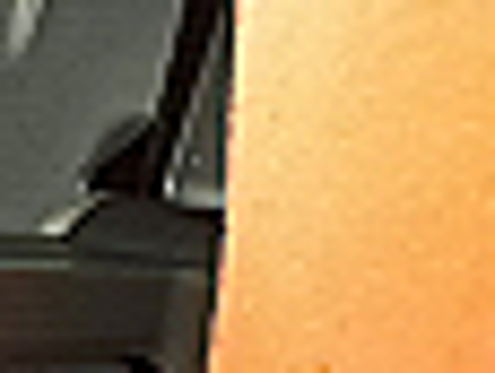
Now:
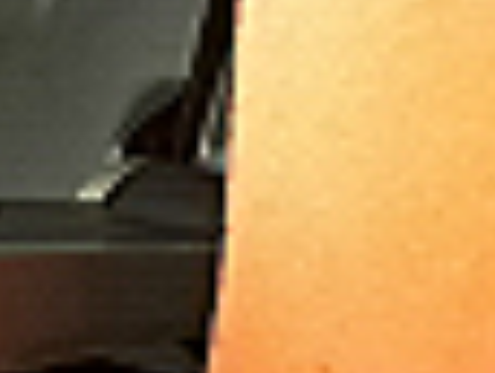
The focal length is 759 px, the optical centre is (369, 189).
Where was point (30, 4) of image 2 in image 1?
[4, 46]
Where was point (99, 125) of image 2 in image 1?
[66, 161]
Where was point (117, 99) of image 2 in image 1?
[85, 135]
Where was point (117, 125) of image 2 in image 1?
[83, 161]
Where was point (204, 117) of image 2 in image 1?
[169, 158]
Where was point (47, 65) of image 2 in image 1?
[20, 104]
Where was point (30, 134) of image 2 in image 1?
[2, 172]
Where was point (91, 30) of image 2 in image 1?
[62, 70]
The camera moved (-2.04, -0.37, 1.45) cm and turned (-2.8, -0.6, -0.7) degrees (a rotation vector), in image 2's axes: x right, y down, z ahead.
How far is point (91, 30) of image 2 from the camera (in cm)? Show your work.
In image 1: (62, 70)
Lens distortion: small
With the camera's turn undone = (62, 70) rotated by (2.8, 0.6, 0.7) degrees = (70, 29)
Disparity in x = 70 - 91 = -21 px
Pixels from centre = 70 - 369 = -299 px
Depth = (focal length * move right - pixels from centre * move ahead) / disparity = (759 * (-2.04) - (-299) * 1.45) / (-21) = (-1548.36 - (-433.55)) / (-21) = -1114.81 / (-21) = 53.1 cm
